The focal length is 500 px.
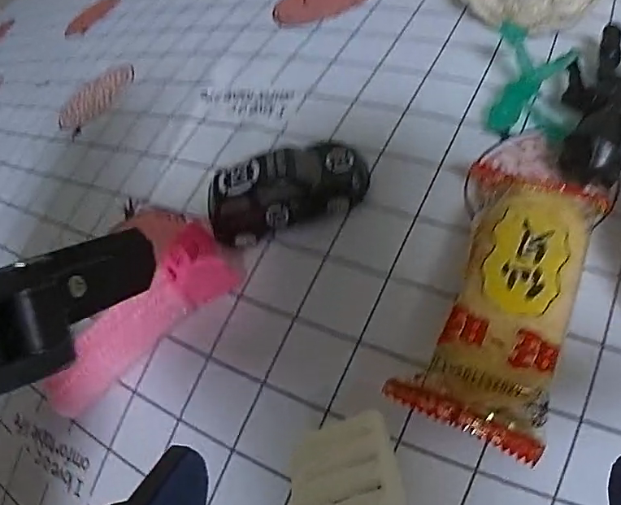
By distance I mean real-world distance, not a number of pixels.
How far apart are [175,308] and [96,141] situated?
0.17 meters

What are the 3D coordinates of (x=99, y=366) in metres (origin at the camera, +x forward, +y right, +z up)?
(0.202, -0.094, -0.047)

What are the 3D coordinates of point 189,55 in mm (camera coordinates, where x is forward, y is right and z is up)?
(333, -90, 141)

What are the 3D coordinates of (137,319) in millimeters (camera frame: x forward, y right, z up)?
(202, -74, -27)

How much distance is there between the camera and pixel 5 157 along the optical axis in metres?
0.37

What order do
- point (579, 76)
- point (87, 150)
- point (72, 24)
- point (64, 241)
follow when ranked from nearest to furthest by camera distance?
point (579, 76)
point (64, 241)
point (87, 150)
point (72, 24)

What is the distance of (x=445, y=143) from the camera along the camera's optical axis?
223mm

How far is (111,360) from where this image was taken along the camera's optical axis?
8.03 inches

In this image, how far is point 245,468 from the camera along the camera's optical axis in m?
0.18

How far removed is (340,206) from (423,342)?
2.77 inches

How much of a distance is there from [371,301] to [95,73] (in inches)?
12.74

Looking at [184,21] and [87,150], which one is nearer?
[87,150]

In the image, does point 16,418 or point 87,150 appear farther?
point 87,150

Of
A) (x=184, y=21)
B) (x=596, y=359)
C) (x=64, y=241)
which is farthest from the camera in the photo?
(x=184, y=21)

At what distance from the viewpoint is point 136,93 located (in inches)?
13.00

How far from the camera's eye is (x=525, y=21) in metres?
0.23

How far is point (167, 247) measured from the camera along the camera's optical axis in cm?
21.1

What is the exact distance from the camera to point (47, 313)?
0.08 meters

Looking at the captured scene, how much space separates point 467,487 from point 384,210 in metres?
0.12

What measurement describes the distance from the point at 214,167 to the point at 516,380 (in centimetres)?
18.7

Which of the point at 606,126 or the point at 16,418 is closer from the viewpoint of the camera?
the point at 606,126

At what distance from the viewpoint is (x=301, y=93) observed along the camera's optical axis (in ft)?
0.89

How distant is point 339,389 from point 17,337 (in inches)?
4.94
